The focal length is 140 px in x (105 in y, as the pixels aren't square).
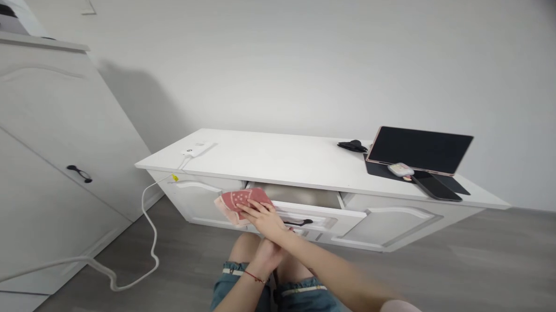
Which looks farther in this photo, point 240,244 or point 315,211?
point 240,244

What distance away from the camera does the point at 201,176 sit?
550mm

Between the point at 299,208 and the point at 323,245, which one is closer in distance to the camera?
the point at 299,208

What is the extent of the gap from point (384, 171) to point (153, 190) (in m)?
1.417

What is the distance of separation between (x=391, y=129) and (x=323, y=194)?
43.1cm

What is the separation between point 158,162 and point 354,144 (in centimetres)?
83.4

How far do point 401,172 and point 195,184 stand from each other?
0.786 metres

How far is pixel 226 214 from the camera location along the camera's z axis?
17.44 inches

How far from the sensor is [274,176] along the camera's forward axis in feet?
1.662

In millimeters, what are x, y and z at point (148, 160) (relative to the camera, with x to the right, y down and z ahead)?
(-512, 22, 530)

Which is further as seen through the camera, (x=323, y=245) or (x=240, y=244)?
(x=323, y=245)

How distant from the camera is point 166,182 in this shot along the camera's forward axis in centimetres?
60.5

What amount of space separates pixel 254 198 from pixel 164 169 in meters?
0.376

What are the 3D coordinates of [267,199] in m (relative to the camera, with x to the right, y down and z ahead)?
(-0.033, 0.168, 0.425)

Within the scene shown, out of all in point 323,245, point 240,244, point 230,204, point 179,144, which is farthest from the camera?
point 323,245

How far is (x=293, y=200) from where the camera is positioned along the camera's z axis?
26.45 inches

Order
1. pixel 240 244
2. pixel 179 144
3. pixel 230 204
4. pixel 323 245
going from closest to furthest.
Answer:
pixel 230 204 < pixel 240 244 < pixel 179 144 < pixel 323 245

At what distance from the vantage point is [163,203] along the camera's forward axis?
3.460ft

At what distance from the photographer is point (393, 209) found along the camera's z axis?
0.575m

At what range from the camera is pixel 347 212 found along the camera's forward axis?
1.422ft

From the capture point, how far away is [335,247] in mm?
927

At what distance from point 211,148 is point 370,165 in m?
0.663

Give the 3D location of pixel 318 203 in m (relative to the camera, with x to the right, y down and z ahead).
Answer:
(0.167, 0.264, 0.638)
